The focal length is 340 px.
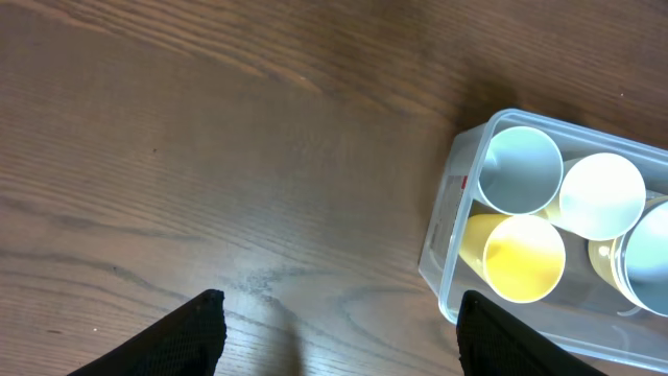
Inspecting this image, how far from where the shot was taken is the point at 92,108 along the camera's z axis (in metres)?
0.341

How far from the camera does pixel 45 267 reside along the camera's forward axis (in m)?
0.347

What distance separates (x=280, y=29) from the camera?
0.350 metres

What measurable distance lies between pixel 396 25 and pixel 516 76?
0.473 ft

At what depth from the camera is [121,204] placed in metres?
0.349

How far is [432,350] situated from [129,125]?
1.340ft

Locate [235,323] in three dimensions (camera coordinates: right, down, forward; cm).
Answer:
(-11.0, 14.6, 36.6)

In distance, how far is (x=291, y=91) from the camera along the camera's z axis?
13.97 inches

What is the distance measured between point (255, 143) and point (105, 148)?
152mm

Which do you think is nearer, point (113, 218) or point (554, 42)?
point (113, 218)

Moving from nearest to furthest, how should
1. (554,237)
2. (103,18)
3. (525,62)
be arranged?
(554,237) → (103,18) → (525,62)

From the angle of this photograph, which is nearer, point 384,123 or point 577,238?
point 384,123

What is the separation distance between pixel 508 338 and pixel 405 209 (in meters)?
0.307

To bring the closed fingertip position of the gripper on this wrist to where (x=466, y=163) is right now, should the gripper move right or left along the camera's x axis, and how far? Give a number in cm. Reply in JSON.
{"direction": "right", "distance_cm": 11.8}

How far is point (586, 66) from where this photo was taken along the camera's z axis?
1.234 ft

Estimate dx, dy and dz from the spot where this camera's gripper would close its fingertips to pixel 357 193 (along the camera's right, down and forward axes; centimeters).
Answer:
(2.4, -2.8, 27.2)

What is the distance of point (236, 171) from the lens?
14.01 inches

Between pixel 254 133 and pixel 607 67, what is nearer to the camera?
pixel 254 133

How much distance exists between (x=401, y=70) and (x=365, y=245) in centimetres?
19.3

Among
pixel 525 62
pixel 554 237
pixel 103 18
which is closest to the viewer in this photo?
pixel 554 237

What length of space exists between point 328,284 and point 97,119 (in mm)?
294

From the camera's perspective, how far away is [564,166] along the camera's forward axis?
11.76 inches

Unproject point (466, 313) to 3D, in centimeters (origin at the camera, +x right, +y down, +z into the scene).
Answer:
(3.5, 3.3, 9.0)

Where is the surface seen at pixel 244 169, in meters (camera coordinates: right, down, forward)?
(-0.096, -0.019, 0.356)

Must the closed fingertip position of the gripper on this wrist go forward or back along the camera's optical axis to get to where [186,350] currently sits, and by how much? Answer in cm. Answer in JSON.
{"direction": "back", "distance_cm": 1.9}

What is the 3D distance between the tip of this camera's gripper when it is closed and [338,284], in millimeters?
285

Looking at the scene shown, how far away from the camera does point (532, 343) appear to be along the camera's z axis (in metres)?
0.064
